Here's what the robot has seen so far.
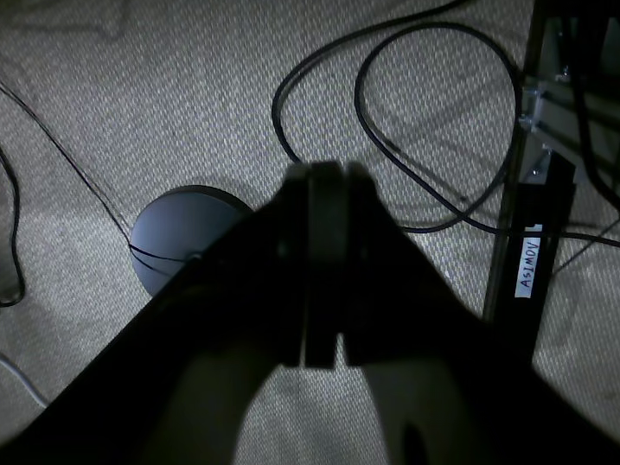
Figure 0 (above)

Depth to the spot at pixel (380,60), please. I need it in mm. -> 253
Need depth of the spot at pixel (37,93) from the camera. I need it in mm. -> 307
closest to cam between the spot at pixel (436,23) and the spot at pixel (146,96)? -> spot at pixel (436,23)
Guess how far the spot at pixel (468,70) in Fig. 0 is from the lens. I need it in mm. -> 245
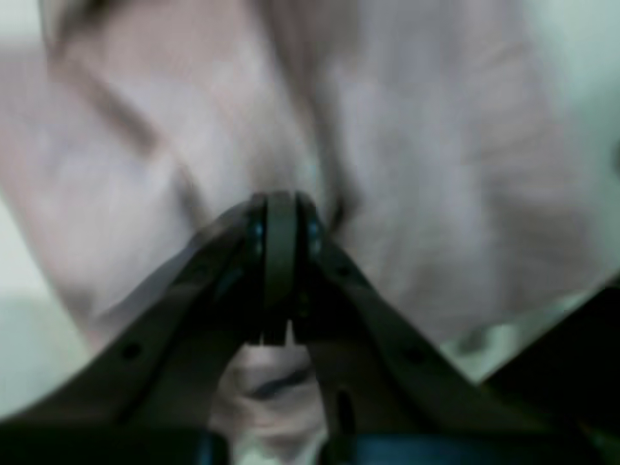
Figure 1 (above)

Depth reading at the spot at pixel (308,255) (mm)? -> 93
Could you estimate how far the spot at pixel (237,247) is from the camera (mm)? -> 94
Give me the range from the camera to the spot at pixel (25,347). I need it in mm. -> 105
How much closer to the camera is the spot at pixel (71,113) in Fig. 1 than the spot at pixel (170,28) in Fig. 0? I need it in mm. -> 168
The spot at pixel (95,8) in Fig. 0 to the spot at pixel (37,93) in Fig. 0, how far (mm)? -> 72
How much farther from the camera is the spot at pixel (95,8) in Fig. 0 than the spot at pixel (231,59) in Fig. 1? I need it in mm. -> 155
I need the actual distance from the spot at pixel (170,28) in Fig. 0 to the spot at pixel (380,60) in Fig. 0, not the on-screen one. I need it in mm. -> 122
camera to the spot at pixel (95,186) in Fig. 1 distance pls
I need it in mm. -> 109
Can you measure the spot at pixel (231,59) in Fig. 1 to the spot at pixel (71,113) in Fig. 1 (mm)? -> 55
